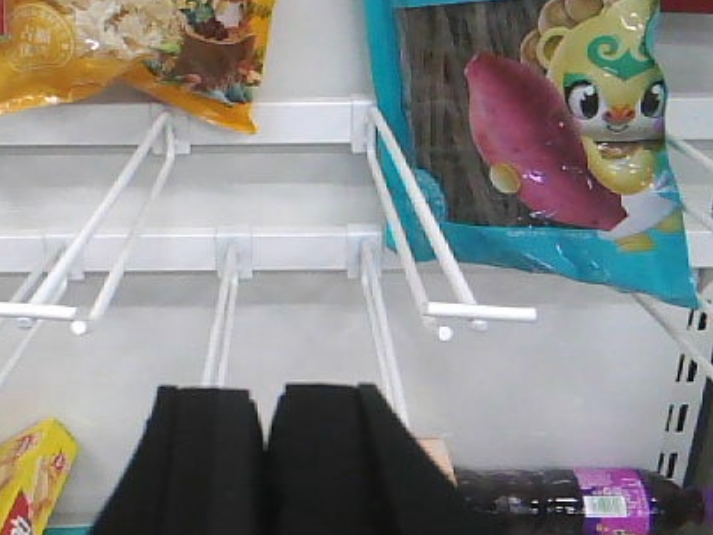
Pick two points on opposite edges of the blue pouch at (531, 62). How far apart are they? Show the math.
True span ≈ 16.9 cm
Opposite edges: (375, 74), (651, 53)
Span in the image = √((651 − 375)² + (74 − 53)²) = 277 px
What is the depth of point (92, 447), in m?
0.725
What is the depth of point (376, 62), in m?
0.565
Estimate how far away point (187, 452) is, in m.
0.100
